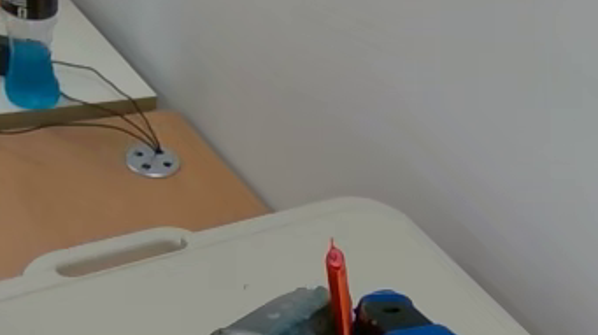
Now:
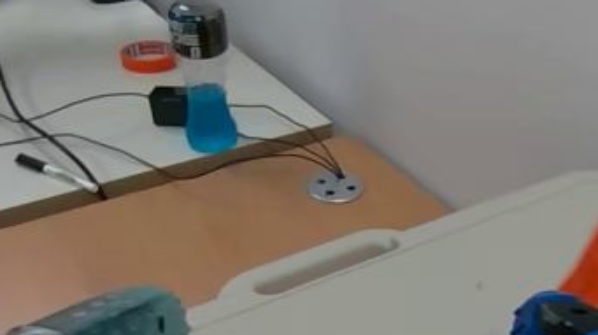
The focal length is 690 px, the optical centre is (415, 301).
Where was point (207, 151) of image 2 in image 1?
[26, 106]
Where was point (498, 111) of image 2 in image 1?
[304, 123]
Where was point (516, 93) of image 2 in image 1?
[319, 112]
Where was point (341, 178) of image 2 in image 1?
[158, 153]
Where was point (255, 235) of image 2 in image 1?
[67, 199]
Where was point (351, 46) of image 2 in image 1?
[182, 31]
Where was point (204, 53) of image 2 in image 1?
[31, 15]
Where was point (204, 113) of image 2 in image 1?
[26, 69]
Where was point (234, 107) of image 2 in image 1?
[58, 65]
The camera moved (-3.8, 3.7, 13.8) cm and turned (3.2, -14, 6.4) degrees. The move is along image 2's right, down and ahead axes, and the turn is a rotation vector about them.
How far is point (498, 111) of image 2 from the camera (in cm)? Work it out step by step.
Match in image 1: (304, 123)
Lens distortion: small
Corrected for the turn = (304, 123) rotated by (-3.2, 14, -6.4) degrees = (457, 169)
Shift in y = 169 - 111 = 58 px
Pixels from centre = 169 - 301 = -132 px
Depth = (focal length * move down - pixels from centre * move ahead) / shift = (690 * 3.7 - (-132) * 13.8) / 58 = (2553 - (-1821.6)) / 58 = 4374.6 / 58 = 75.4 cm
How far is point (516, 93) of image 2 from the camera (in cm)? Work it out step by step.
Match in image 1: (319, 112)
Lens distortion: small
Corrected for the turn = (319, 112) rotated by (-3.2, 14, -6.4) degrees = (470, 156)
Shift in y = 156 - 93 = 63 px
Pixels from centre = 156 - 301 = -145 px
Depth = (focal length * move down - pixels from centre * move ahead) / shift = (690 * 3.7 - (-145) * 13.8) / 63 = (2553 - (-2001)) / 63 = 4554 / 63 = 72.3 cm
